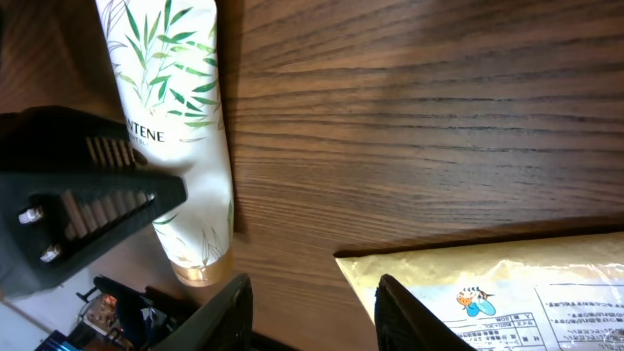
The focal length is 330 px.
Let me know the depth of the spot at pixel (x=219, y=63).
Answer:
16.5 cm
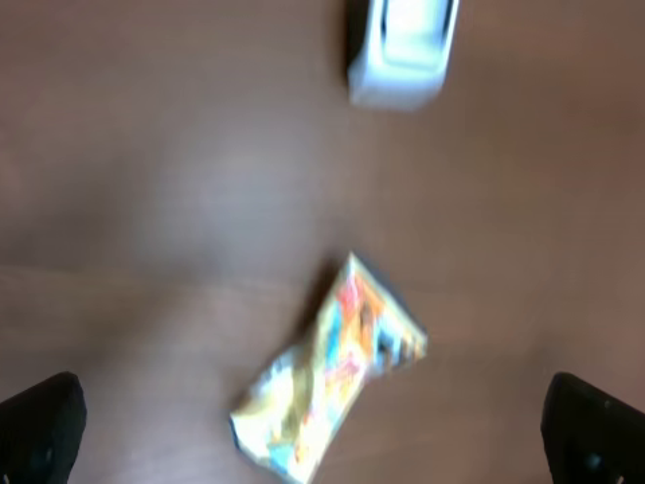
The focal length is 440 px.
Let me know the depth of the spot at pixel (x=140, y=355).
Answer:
39.0 cm
